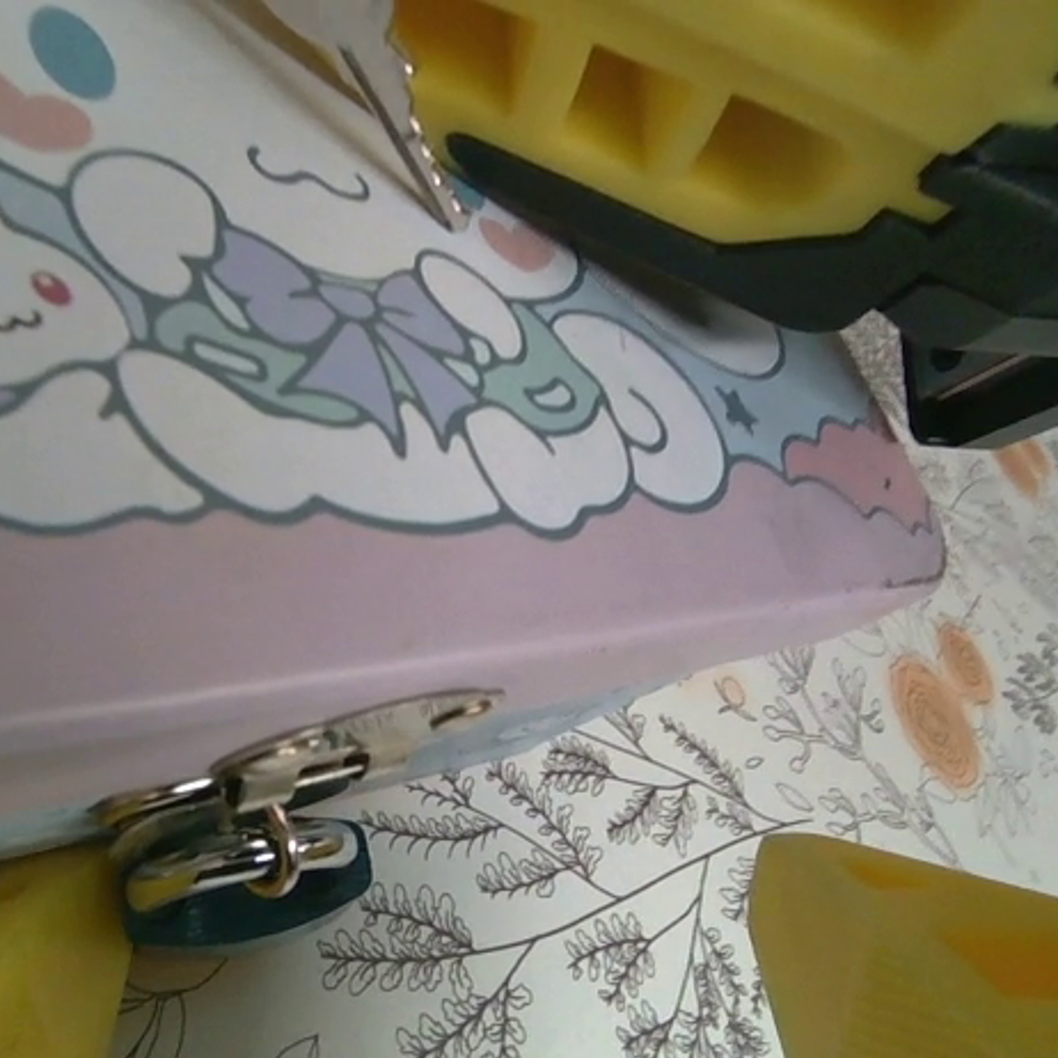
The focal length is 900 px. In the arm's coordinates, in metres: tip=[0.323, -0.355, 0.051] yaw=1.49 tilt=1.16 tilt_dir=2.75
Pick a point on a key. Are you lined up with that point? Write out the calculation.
Key: pixel (415, 138)
Spot straight below the gripper: (357, 910)
Gap right in the image: about -0.034 m (as if seen from straight overhead; perspective puts the point's pixel right of the landing spot)
Gap up in the image: about 0.042 m
Image right, in the arm's axes = (cos(yaw), sin(yaw)) = (cos(1.49), sin(1.49)) = (0.081, 0.997)
Image up, in the arm's axes = (-sin(yaw), cos(yaw)) = (-0.997, 0.081)
Move = gap right * image right + gap up * image up = -0.034 * (0.081, 0.997) + 0.042 * (-0.997, 0.081) = (-0.045, -0.030) m
Target = tip + move = (0.323, -0.355) + (-0.045, -0.030) = (0.278, -0.385) m
Length of the move = sqrt((-0.045)^2 + (-0.030)^2) = 0.054 m
Lined up (within 0.02 m)? 0.054 >= 0.02, so no
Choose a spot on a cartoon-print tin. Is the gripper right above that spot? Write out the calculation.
Cartoon-print tin: pixel (369, 573)
Spot straight below the gripper: (357, 910)
Gap right in the image: about -0.032 m
Gap up in the image: about 0.004 m
Image right, in the arm's axes = (cos(yaw), sin(yaw)) = (cos(1.49), sin(1.49)) = (0.081, 0.997)
Image up, in the arm's axes = (-sin(yaw), cos(yaw)) = (-0.997, 0.081)
Move = gap right * image right + gap up * image up = -0.032 * (0.081, 0.997) + 0.004 * (-0.997, 0.081) = (-0.007, -0.032) m
Target = tip + move = (0.323, -0.355) + (-0.007, -0.032) = (0.316, -0.387) m
Length of the move = sqrt((-0.007)^2 + (-0.032)^2) = 0.033 m
Lined up (within 0.02 m)? 0.033 >= 0.02, so no
